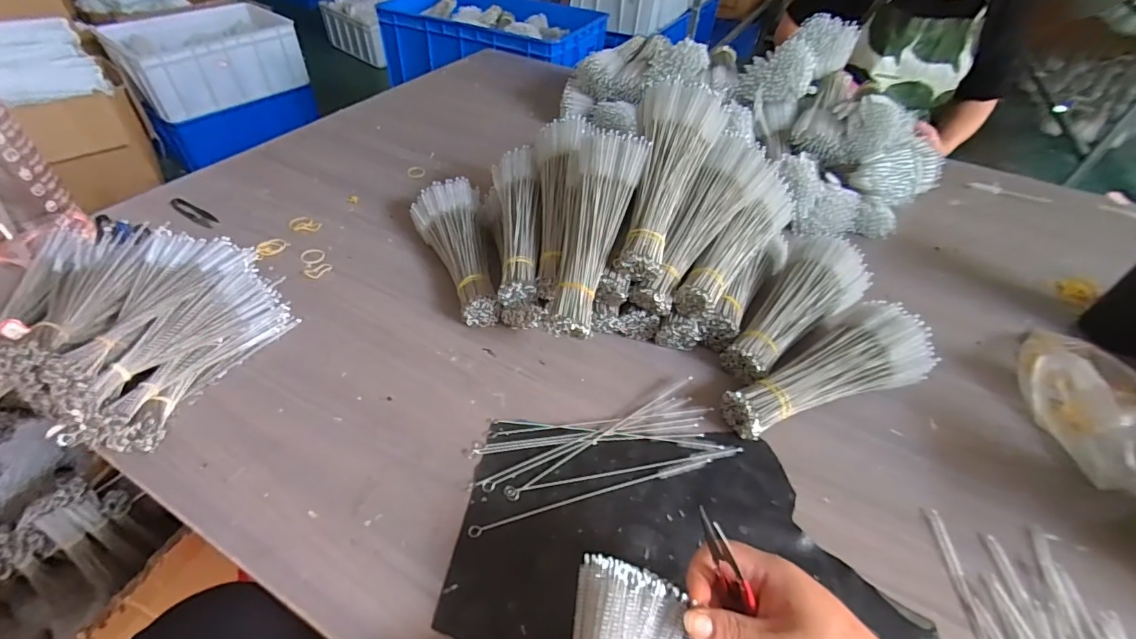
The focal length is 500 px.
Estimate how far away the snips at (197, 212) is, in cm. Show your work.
Edge pixels: (170, 201), (216, 224)
True size: about 8.0 cm
Apparent size = sqrt((216 - 170)^2 + (224 - 201)^2) = 51 px
Distance = focal length * true size / apparent size = 500 * 8.0 / 51 = 78.4 cm
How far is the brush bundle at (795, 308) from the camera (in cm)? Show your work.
Edge pixels: (836, 237), (746, 382)
True size: about 20.4 cm
Apparent size = sqrt((836 - 746)^2 + (382 - 237)^2) = 171 px
Distance = focal length * true size / apparent size = 500 * 20.4 / 171 = 59.6 cm
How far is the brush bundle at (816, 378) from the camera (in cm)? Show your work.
Edge pixels: (720, 406), (931, 332)
True size: about 23.7 cm
Apparent size = sqrt((931 - 720)^2 + (406 - 332)^2) = 224 px
Distance = focal length * true size / apparent size = 500 * 23.7 / 224 = 52.9 cm
